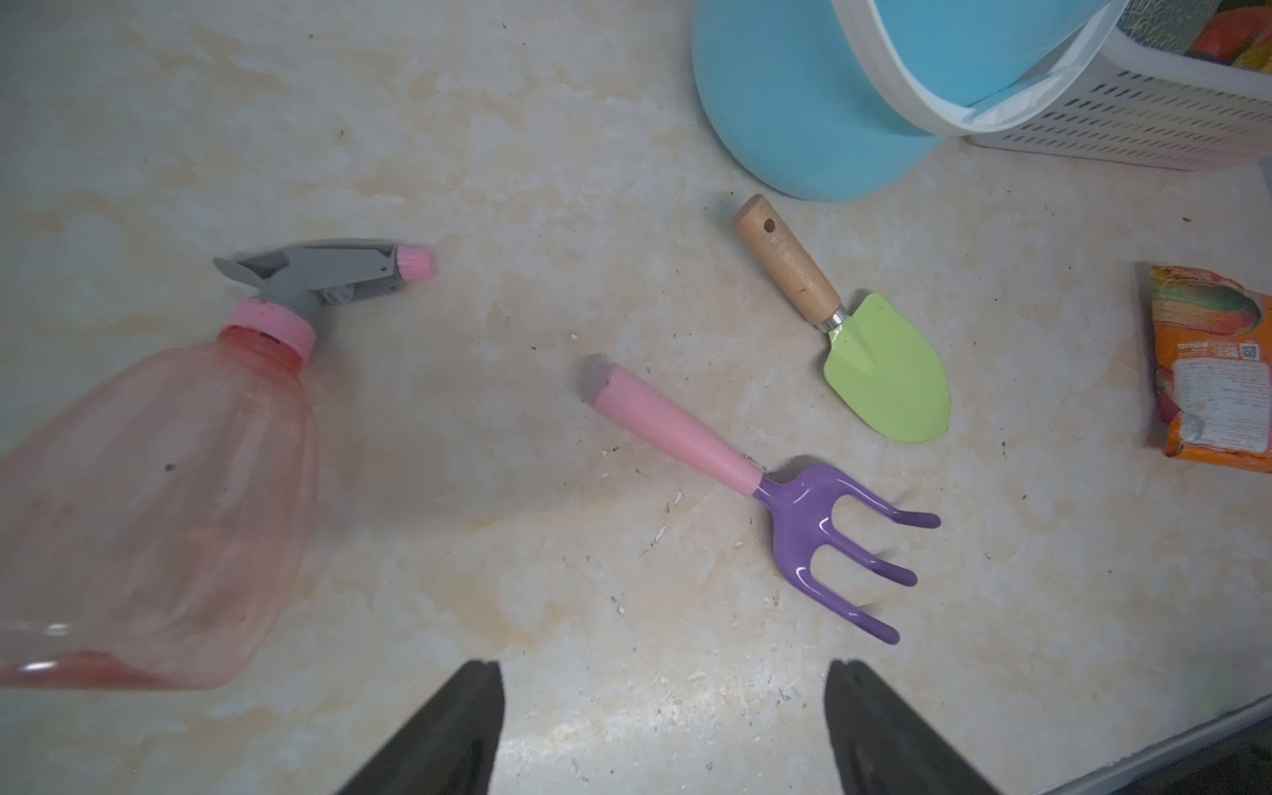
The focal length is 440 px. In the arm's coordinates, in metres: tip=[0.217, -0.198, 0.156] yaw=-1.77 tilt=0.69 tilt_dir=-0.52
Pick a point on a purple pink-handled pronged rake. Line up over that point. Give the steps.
Purple pink-handled pronged rake: at (811, 522)
Where the gripper would land: (582, 576)
Gap right in the image ≈ 0.129 m
Gap up in the image ≈ 0.025 m
Image right, in the arm's axes = (cos(yaw), sin(yaw)) = (cos(-1.77), sin(-1.77)) = (-0.198, -0.980)
Image up, in the arm's axes = (-sin(yaw), cos(yaw)) = (0.980, -0.198)
Move = gap right · image right + gap up · image up = 0.129 · (-0.198, -0.980) + 0.025 · (0.980, -0.198) = (-0.001, -0.131) m
Target = tip + move = (0.217, -0.198) + (-0.001, -0.131) = (0.216, -0.329) m
Distance to move = √((-0.001)² + (-0.131)²) = 0.131 m
Already lined up (within 0.02 m)? 0.131 ≥ 0.02, so no
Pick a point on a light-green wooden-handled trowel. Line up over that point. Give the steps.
Light-green wooden-handled trowel: at (889, 370)
Where the gripper would land: (582, 576)
Gap right in the image ≈ 0.191 m
Gap up in the image ≈ 0.114 m
Image right, in the arm's axes = (cos(yaw), sin(yaw)) = (cos(-1.77), sin(-1.77)) = (-0.198, -0.980)
Image up, in the arm's axes = (-sin(yaw), cos(yaw)) = (0.980, -0.198)
Move = gap right · image right + gap up · image up = 0.191 · (-0.198, -0.980) + 0.114 · (0.980, -0.198) = (0.074, -0.210) m
Target = tip + move = (0.217, -0.198) + (0.074, -0.210) = (0.291, -0.408) m
Distance to move = √(0.074² + (-0.210)²) = 0.223 m
Already lined up (within 0.02 m)? 0.223 ≥ 0.02, so no
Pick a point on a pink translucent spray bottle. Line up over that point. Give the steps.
Pink translucent spray bottle: at (159, 495)
Where the gripper would land: (582, 576)
Gap right in the image ≈ -0.143 m
Gap up in the image ≈ 0.036 m
Image right, in the arm's axes = (cos(yaw), sin(yaw)) = (cos(-1.77), sin(-1.77)) = (-0.198, -0.980)
Image up, in the arm's axes = (-sin(yaw), cos(yaw)) = (0.980, -0.198)
Move = gap right · image right + gap up · image up = -0.143 · (-0.198, -0.980) + 0.036 · (0.980, -0.198) = (0.064, 0.133) m
Target = tip + move = (0.217, -0.198) + (0.064, 0.133) = (0.281, -0.065) m
Distance to move = √(0.064² + 0.133²) = 0.148 m
Already lined up (within 0.02 m)? 0.148 ≥ 0.02, so no
